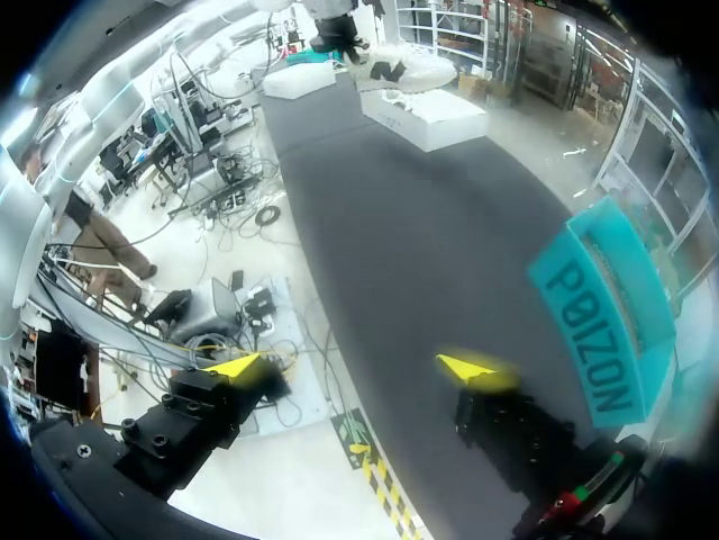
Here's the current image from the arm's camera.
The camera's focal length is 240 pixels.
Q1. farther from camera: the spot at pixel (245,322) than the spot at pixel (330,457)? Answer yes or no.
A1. Yes.

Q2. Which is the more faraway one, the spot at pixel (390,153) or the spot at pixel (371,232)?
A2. The spot at pixel (390,153).

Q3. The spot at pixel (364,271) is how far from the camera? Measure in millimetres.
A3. About 446 millimetres.

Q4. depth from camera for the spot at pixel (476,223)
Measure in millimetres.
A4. About 466 millimetres.

